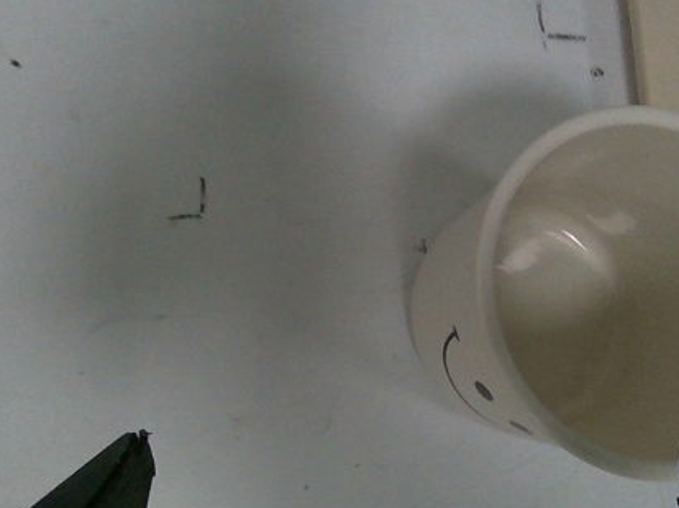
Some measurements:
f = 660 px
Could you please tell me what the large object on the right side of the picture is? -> It is a white or cream cup with a simple smiley face drawn on its side.
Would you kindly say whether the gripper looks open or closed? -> Only one dark pointed tip is visible at the lower left edge, so it isn't clear whether the gripper is open or closed.
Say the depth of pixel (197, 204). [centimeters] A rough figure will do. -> approximately 23 centimetres
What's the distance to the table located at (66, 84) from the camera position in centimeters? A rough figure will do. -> approximately 23 centimetres
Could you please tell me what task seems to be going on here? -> Possibly positioning or picking up a cup
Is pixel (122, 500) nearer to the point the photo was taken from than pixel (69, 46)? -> yes
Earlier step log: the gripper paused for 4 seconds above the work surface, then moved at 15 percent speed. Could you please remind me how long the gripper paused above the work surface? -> 4 seconds
